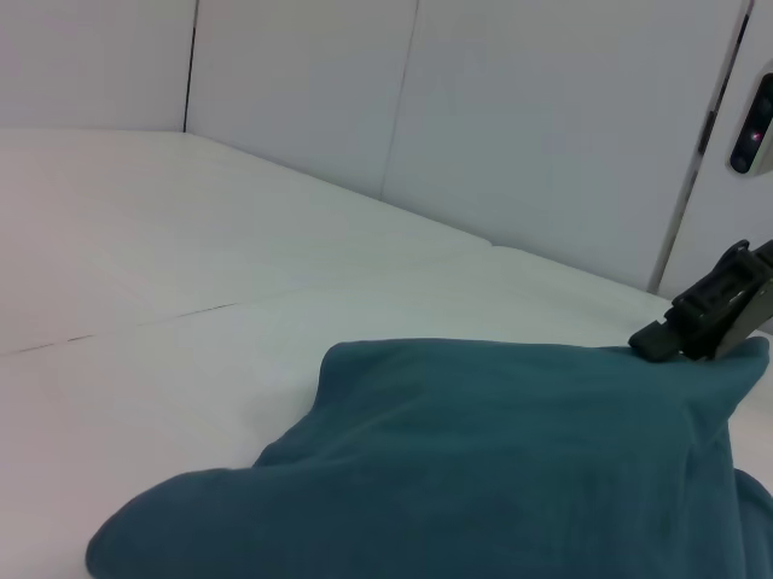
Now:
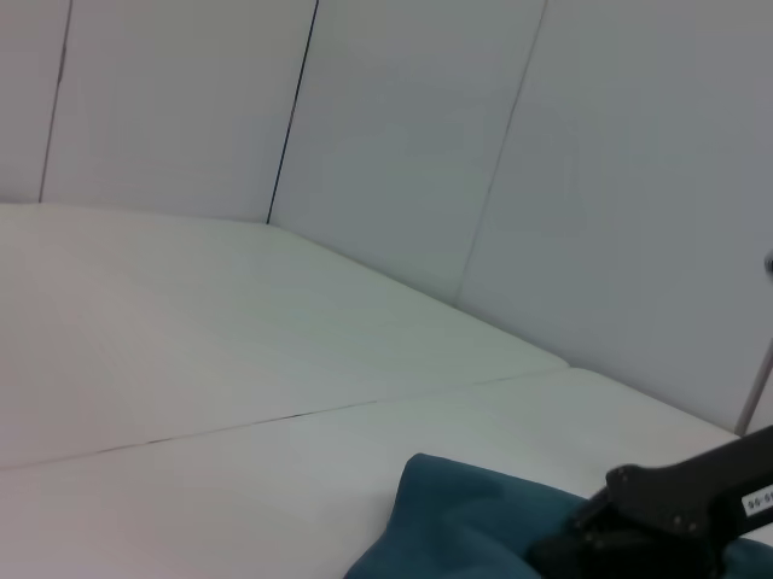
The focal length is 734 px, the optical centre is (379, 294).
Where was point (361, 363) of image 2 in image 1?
[286, 257]
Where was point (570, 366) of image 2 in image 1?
[494, 245]
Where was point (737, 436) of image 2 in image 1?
[649, 293]
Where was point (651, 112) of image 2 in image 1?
out of view
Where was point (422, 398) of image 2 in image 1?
[347, 284]
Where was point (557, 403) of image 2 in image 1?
[479, 278]
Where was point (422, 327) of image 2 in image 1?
[347, 220]
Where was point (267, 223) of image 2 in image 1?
[183, 131]
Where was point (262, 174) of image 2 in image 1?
[171, 80]
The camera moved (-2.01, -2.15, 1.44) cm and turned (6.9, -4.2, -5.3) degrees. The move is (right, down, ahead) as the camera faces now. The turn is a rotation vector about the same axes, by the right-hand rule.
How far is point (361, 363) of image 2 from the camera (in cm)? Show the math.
Match in image 1: (286, 257)
Lens distortion: small
With the camera's turn undone = (286, 257) rotated by (-6.9, 4.2, 5.3) degrees = (340, 339)
Shift in y = 339 − 363 = -24 px
Pixels from centre = 339 − 294 = 45 px
Depth = (focal length × move down − pixels from centre × move ahead) / shift = (734 × (-2.15) − 45 × 1.44) / (-24) = (-1578.1 − 64.8) / (-24) = -1642.9 / (-24) = 68.5 cm
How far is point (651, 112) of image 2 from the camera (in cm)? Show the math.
Match in image 1: out of view, so can't triangulate
Estimated depth ≈ 84.0 cm
